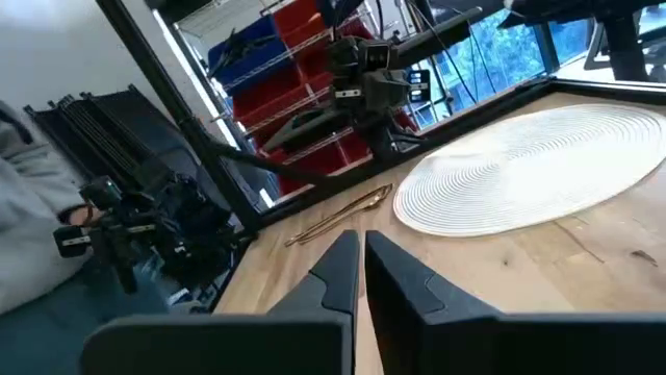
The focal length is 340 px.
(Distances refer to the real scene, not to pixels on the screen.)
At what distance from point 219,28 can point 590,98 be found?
2636 millimetres

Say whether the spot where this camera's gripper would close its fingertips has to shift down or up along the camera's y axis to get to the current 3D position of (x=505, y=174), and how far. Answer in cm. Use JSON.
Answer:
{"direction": "up", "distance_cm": 4.0}

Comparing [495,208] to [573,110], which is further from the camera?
[573,110]

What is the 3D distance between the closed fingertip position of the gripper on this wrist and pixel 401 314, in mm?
41

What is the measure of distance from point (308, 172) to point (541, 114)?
1.585ft

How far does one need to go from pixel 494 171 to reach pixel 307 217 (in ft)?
1.25

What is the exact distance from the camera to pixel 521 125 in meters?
0.62

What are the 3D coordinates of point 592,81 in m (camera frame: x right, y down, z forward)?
(0.468, -0.194, 0.606)

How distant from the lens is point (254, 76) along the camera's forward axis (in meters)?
2.40

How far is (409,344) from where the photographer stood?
65 mm

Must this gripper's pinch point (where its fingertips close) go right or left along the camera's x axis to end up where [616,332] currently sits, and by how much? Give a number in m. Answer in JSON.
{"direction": "right", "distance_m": 0.019}

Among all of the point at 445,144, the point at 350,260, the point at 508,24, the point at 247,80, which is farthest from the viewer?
the point at 247,80

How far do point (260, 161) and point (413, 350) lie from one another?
75.0 cm

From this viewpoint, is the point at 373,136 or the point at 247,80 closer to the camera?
the point at 373,136

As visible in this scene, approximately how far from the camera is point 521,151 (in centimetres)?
52.4

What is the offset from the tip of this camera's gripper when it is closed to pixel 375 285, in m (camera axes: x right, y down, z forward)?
(0.000, 0.007, -0.020)

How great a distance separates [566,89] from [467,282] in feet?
1.78

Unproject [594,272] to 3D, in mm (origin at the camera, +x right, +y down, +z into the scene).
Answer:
(217, 69, 278)

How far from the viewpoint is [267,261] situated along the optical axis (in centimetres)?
62.2

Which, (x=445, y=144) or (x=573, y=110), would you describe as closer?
(x=573, y=110)

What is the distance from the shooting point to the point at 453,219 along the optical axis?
0.45 m

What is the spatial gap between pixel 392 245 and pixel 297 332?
6.0 centimetres

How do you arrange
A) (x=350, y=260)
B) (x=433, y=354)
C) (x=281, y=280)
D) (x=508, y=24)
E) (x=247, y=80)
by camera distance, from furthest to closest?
(x=247, y=80) → (x=508, y=24) → (x=281, y=280) → (x=350, y=260) → (x=433, y=354)

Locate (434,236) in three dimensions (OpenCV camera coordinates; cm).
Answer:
(13.0, 6.1, 43.6)

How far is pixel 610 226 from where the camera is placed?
0.31 metres

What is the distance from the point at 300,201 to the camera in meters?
0.79

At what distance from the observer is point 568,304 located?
264mm
